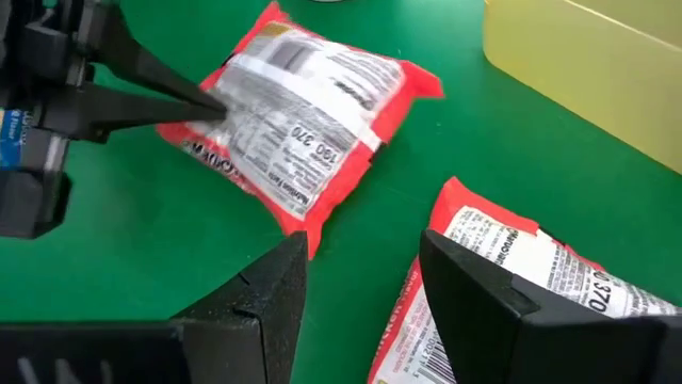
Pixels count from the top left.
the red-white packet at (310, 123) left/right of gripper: left
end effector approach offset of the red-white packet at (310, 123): 9 centimeters
